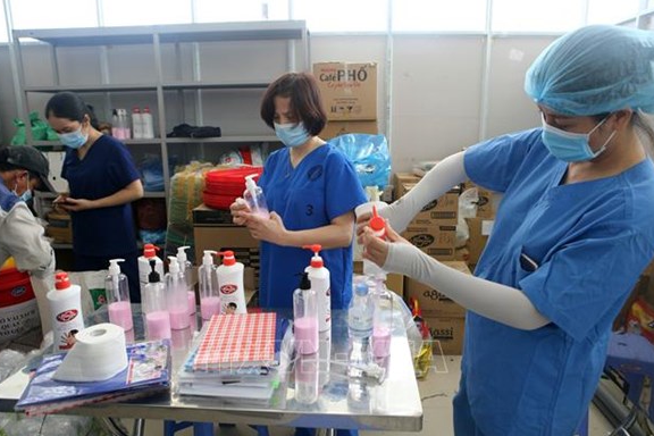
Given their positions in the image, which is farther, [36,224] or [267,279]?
[267,279]

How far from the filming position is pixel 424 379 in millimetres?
2600

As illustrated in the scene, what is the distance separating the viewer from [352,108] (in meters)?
3.05

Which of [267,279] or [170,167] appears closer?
[267,279]

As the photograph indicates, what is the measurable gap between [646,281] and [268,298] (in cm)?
172

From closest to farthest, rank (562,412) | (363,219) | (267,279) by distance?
(562,412) → (363,219) → (267,279)

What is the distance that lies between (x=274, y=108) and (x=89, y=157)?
1.19 meters

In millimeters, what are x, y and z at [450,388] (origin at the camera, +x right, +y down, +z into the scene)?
(700, 972, 2525)

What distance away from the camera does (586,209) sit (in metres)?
0.92

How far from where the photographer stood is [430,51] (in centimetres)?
356

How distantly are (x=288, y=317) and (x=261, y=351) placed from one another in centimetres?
36

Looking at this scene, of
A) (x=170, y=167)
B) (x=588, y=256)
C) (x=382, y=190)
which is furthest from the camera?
(x=170, y=167)

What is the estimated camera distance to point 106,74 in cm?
363

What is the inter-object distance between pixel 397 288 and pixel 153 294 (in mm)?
1858

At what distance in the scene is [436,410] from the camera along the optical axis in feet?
7.59

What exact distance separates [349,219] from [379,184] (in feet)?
4.60

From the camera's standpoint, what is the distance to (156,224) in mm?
3334

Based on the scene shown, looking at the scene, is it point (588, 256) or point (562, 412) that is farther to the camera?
point (562, 412)

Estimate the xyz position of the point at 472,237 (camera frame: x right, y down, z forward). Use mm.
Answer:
(1044, 142, 3180)

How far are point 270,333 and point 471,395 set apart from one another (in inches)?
21.9

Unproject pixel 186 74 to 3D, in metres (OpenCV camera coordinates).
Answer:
(-1.16, -1.19, 3.63)

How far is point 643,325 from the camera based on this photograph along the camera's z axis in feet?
6.62

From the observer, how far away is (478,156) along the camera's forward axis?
1.28 m
